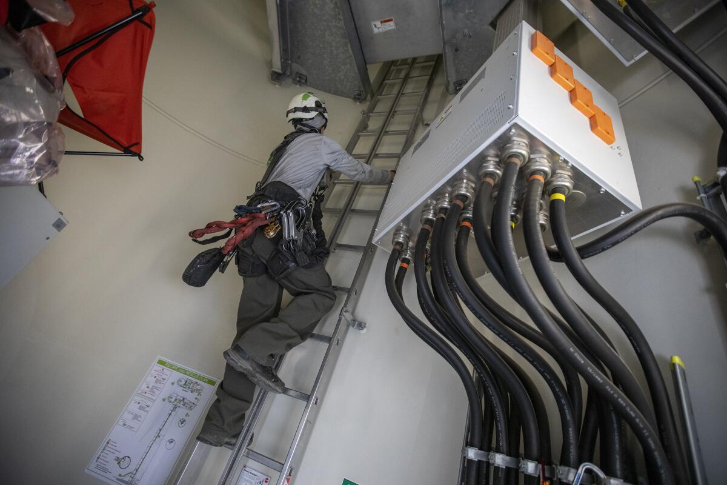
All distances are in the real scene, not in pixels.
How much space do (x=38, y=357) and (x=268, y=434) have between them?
103cm

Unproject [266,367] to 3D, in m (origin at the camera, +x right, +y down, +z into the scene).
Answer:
(-0.39, 0.50, 1.33)

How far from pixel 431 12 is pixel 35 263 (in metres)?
2.55

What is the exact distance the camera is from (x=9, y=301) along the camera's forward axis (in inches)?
55.9

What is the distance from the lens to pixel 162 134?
194cm

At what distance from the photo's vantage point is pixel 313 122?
69.2 inches

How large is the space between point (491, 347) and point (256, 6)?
10.6ft

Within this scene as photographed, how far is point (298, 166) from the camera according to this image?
5.23ft

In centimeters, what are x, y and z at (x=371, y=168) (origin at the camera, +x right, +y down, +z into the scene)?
(4, -37, 168)

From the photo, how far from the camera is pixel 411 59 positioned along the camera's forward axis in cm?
306

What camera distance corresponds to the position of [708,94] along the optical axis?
852mm

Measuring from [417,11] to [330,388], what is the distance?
2.29 meters

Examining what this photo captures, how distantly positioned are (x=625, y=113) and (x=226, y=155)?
79.7 inches

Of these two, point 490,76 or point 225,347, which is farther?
point 225,347

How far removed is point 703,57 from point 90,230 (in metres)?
2.51

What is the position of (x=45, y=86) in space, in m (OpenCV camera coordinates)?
(-1.11, -0.54, 1.16)

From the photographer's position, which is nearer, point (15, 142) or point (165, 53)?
point (15, 142)

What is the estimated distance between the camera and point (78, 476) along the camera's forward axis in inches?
52.8

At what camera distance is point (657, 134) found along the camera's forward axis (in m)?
1.05

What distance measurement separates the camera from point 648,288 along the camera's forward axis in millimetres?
878

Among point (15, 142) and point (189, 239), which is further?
point (189, 239)

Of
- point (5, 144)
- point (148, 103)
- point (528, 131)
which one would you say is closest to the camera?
point (528, 131)

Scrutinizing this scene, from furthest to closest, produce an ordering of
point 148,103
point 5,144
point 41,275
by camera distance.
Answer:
point 148,103 > point 41,275 > point 5,144
